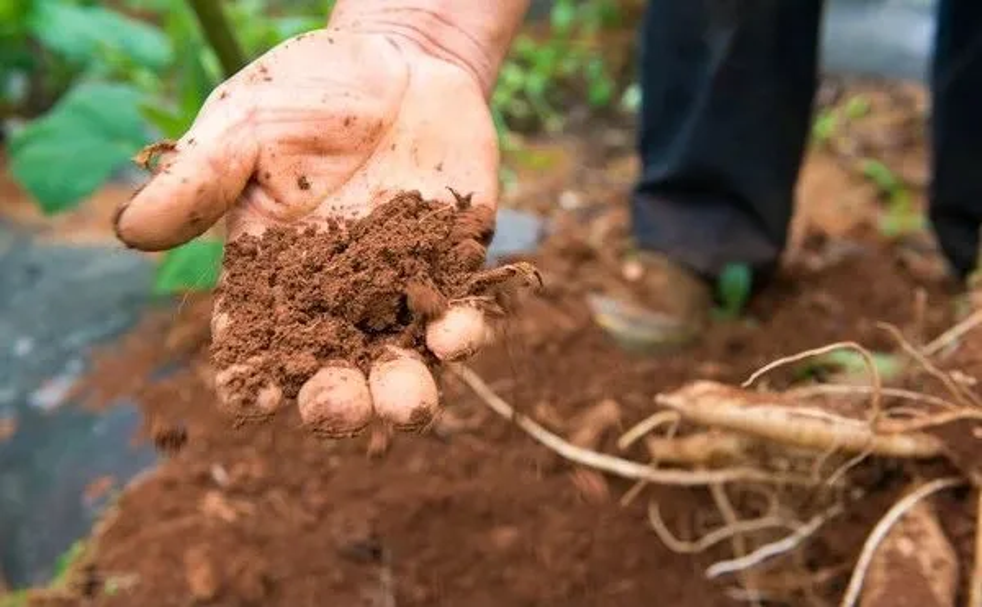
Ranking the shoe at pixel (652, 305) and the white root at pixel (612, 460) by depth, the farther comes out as the shoe.
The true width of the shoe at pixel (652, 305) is 0.093 meters.
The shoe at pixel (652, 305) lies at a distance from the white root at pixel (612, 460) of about 0.256 meters.
